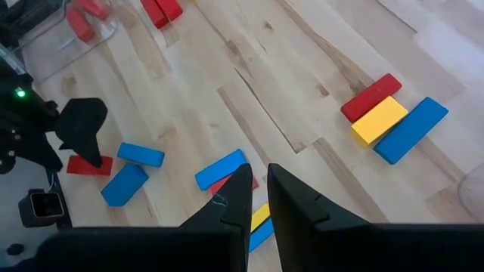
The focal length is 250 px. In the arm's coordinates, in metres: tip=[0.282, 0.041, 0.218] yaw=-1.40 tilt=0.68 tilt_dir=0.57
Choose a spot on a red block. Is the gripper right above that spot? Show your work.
Red block: pixel (386, 87)
Where the gripper would land: (302, 191)
Offset right in the image ≈ 0.115 m
Offset up in the image ≈ 0.129 m
Image right, in the arm's axes = (cos(yaw), sin(yaw)) = (cos(-1.40), sin(-1.40)) = (0.170, -0.985)
Image up, in the arm's axes = (-sin(yaw), cos(yaw)) = (0.985, 0.170)
Move = offset right × image right + offset up × image up = 0.115 × (0.170, -0.985) + 0.129 × (0.985, 0.170) = (0.147, -0.091) m
Goal = tip + move = (0.282, 0.041) + (0.147, -0.091) = (0.429, -0.050) m
Length of the move = √(0.147² + (-0.091)²) = 0.173 m
Lined up (within 0.02 m)? 0.173 ≥ 0.02, so no
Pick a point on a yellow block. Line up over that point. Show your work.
Yellow block: pixel (389, 112)
Where the gripper would land: (302, 191)
Offset right in the image ≈ 0.109 m
Offset up in the image ≈ 0.090 m
Image right, in the arm's axes = (cos(yaw), sin(yaw)) = (cos(-1.40), sin(-1.40)) = (0.170, -0.985)
Image up, in the arm's axes = (-sin(yaw), cos(yaw)) = (0.985, 0.170)
Move = offset right × image right + offset up × image up = 0.109 × (0.170, -0.985) + 0.090 × (0.985, 0.170) = (0.107, -0.092) m
Goal = tip + move = (0.282, 0.041) + (0.107, -0.092) = (0.389, -0.051) m
Length of the move = √(0.107² + (-0.092)²) = 0.141 m
Lined up before moving (within 0.02 m)? 0.141 ≥ 0.02, so no
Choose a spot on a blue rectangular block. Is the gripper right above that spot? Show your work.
Blue rectangular block: pixel (224, 167)
Where the gripper would land: (302, 191)
Offset right in the image ≈ -0.102 m
Offset up in the image ≈ 0.033 m
Image right, in the arm's axes = (cos(yaw), sin(yaw)) = (cos(-1.40), sin(-1.40)) = (0.170, -0.985)
Image up, in the arm's axes = (-sin(yaw), cos(yaw)) = (0.985, 0.170)
Move = offset right × image right + offset up × image up = -0.102 × (0.170, -0.985) + 0.033 × (0.985, 0.170) = (0.015, 0.106) m
Goal = tip + move = (0.282, 0.041) + (0.015, 0.106) = (0.297, 0.147) m
Length of the move = √(0.015² + 0.106²) = 0.107 m
Lined up (within 0.02 m)? 0.107 ≥ 0.02, so no
